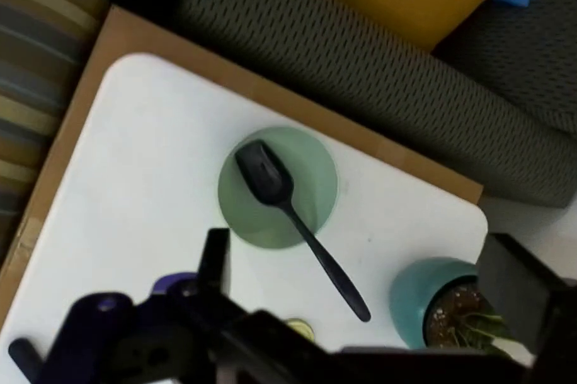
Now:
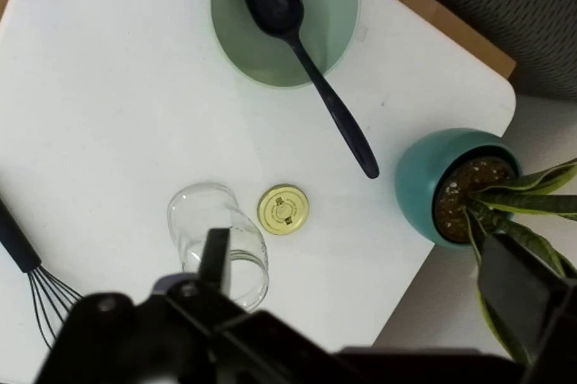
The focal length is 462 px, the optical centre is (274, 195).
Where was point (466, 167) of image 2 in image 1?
[449, 295]
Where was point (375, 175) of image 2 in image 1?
[368, 319]
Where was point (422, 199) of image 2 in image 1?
[414, 325]
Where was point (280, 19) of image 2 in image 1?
[275, 194]
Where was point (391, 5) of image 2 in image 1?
[366, 161]
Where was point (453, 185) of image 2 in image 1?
[440, 311]
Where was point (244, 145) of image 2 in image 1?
[252, 290]
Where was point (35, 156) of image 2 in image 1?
hidden
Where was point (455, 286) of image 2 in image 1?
out of view
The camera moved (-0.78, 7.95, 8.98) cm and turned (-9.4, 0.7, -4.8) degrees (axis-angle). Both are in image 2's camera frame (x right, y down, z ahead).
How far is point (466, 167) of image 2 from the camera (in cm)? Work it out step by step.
Match in image 1: (449, 295)
Lens distortion: small
With the camera's turn undone = (449, 295) rotated by (9.4, -0.7, 4.8) degrees = (433, 231)
Disparity in y = 231 - 167 = 64 px
Pixels from centre = 231 - 195 = 36 px
Depth = (focal length · move down - pixels from centre · move ahead) / disparity = (462 · 7.95 - 36 · 8.98) / 64 = (3672.9 - 323.28) / 64 = 3349.62 / 64 = 52.3 cm
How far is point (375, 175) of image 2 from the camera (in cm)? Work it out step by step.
Match in image 1: (368, 319)
Lens distortion: small
With the camera's turn undone = (368, 319) rotated by (9.4, -0.7, 4.8) degrees = (352, 247)
Disparity in y = 247 - 175 = 72 px
Pixels from centre = 247 - 195 = 52 px
Depth = (focal length · move down - pixels from centre · move ahead) / disparity = (462 · 7.95 - 52 · 8.98) / 72 = (3672.9 - 466.96) / 72 = 3205.94 / 72 = 44.5 cm
